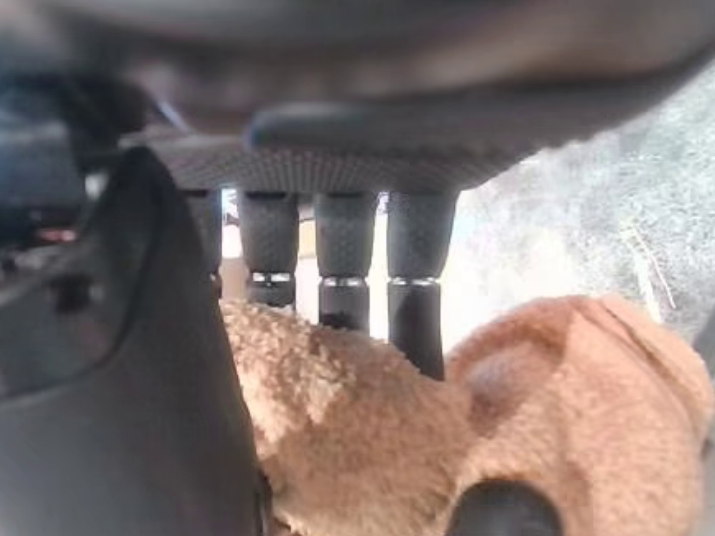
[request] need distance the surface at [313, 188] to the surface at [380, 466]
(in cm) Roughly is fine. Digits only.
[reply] 6
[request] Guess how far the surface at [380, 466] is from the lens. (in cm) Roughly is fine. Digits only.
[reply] 9
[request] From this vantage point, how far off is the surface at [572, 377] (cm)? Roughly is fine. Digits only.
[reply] 10
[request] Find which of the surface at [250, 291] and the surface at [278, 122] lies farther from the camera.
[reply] surface at [250, 291]
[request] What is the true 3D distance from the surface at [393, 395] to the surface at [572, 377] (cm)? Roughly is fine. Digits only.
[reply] 4
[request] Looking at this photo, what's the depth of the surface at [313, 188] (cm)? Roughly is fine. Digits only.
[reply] 11
